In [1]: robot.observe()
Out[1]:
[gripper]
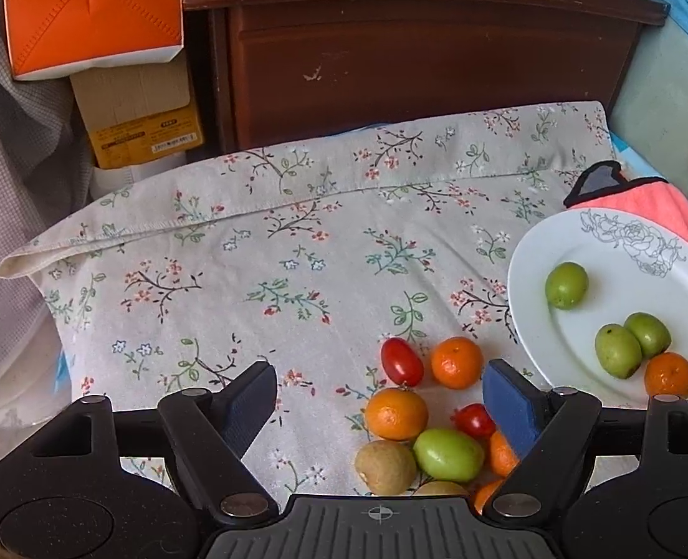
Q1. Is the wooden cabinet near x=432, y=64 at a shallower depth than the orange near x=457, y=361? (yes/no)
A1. no

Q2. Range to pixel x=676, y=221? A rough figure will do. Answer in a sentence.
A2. I'd estimate 32 cm.

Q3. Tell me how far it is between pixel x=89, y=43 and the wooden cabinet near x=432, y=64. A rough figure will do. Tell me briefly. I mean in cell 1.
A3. Straight line: 30 cm.

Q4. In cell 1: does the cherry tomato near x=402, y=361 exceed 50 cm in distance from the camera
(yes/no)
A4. no

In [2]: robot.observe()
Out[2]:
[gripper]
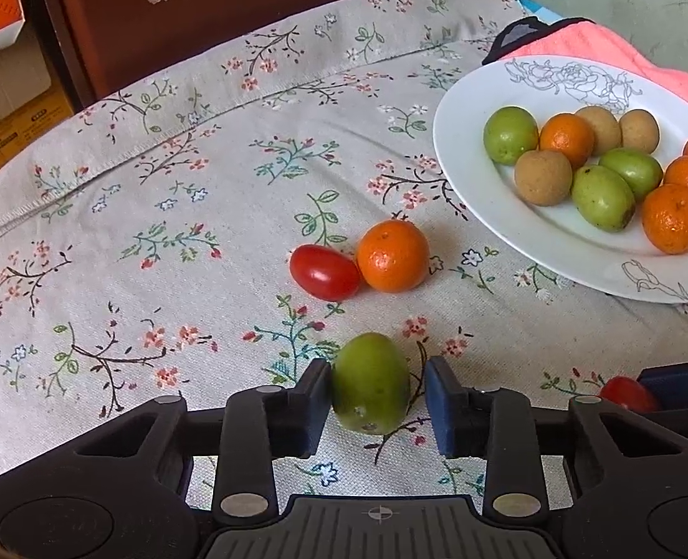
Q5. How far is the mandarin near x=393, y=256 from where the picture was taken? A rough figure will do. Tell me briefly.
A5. Looks like 18 cm.

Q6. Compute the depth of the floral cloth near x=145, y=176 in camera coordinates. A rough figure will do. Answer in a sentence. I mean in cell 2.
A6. Its depth is about 26 cm.

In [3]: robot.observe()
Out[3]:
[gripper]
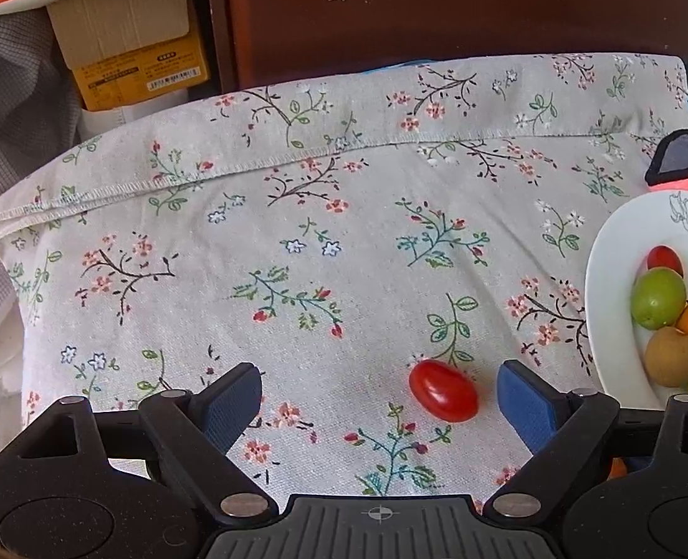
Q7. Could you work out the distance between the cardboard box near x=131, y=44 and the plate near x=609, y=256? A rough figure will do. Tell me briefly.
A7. Around 39 cm, point to point.

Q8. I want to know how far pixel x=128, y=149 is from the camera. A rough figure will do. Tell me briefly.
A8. Close to 24 cm.

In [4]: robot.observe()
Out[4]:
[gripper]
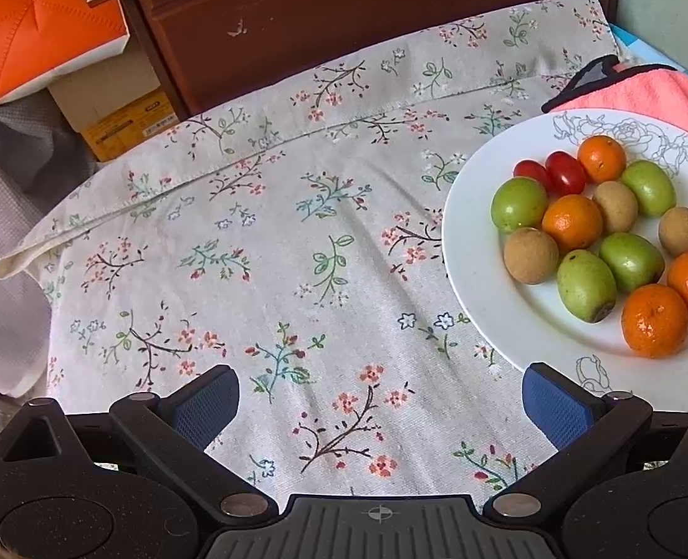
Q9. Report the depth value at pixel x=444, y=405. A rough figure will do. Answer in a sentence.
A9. I'd estimate 20 cm.

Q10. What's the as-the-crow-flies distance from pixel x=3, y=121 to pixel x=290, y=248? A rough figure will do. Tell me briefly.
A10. Just about 36 cm.

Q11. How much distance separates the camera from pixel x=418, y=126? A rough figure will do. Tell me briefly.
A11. Approximately 32 cm.

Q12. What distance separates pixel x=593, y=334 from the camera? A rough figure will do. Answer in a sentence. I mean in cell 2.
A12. I'd say 17 cm.

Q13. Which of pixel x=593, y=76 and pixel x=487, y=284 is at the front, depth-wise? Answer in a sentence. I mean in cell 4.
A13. Pixel x=487, y=284 is closest.

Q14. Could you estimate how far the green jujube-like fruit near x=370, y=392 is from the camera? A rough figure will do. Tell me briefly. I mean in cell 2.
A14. Maybe 14 cm.

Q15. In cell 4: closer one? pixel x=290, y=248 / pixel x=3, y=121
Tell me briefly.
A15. Looks like pixel x=290, y=248.

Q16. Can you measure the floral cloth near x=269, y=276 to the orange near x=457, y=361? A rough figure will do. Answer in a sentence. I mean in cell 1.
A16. My estimate is 13 cm.

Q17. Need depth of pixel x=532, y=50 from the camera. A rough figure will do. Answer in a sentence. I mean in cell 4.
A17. I'd say 33 cm.

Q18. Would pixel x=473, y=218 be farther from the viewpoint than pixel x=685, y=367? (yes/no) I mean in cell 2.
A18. yes

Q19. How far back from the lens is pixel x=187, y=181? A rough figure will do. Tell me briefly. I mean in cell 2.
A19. Somewhere near 25 cm.

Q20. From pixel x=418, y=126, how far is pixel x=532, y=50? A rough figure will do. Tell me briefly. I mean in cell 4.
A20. Around 13 cm, point to point.

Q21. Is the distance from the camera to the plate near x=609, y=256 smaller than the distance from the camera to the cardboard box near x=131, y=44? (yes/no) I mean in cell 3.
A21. yes

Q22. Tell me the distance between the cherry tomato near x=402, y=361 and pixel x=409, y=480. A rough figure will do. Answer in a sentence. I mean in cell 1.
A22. My estimate is 7 cm.

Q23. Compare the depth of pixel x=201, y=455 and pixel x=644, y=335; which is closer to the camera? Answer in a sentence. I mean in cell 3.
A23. It looks like pixel x=201, y=455 is nearer.

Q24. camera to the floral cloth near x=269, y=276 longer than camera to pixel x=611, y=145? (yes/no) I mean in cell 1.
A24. no

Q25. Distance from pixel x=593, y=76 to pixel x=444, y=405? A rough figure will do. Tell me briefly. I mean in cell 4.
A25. Around 28 cm.

